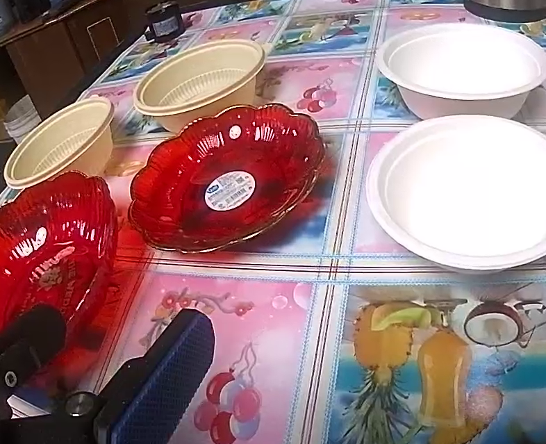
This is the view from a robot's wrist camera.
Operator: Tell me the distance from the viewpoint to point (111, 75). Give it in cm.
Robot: around 61.7 cm
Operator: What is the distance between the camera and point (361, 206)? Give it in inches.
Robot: around 11.8 in
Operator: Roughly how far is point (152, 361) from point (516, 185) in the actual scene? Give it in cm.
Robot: around 25.1 cm
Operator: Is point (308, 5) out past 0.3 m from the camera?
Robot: yes
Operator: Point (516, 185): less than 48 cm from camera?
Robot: yes
